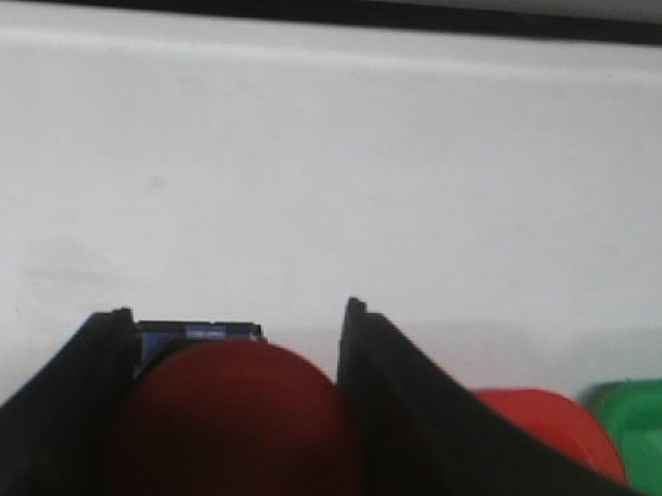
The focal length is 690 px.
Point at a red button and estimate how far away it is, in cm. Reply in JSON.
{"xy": [234, 457], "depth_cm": 9.4}
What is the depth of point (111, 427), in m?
0.101
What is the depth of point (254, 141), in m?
0.321
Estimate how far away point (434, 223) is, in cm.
33.0
